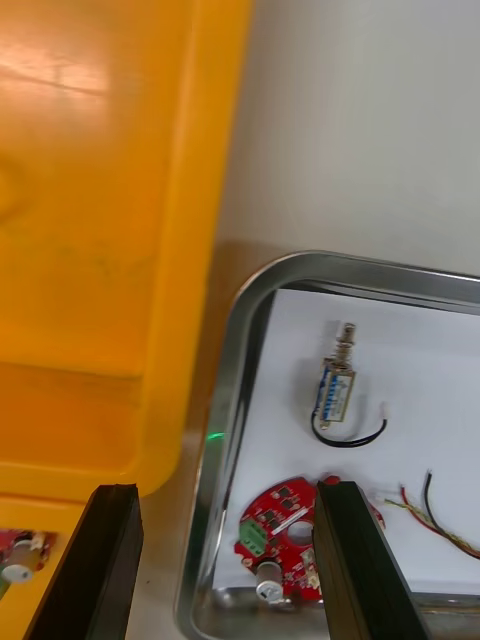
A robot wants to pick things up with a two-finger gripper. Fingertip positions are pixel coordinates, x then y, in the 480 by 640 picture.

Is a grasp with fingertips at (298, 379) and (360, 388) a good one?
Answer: Yes

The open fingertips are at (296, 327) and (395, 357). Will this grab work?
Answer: No

